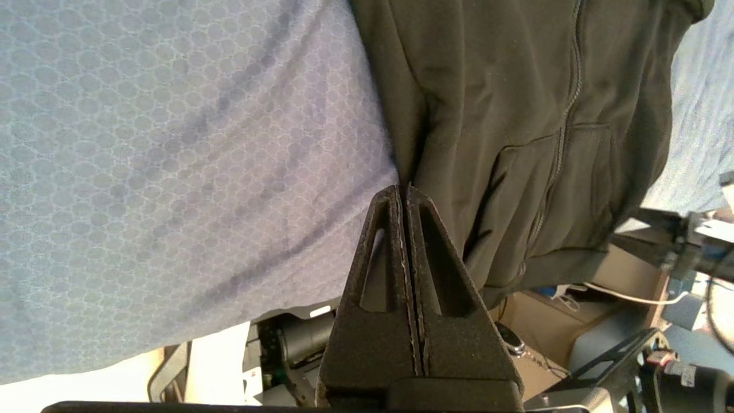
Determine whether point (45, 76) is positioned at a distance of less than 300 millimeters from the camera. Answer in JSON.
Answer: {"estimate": true}
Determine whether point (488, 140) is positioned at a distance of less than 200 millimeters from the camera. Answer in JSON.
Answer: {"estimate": false}
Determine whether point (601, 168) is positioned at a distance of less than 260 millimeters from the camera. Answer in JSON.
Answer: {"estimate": false}
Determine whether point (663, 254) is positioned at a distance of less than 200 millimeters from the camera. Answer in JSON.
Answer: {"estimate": false}
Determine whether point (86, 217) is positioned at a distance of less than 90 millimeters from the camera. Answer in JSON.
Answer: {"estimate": false}
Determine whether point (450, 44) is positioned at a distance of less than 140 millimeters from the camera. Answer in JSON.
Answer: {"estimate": false}
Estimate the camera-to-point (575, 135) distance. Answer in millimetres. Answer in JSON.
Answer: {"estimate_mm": 369}
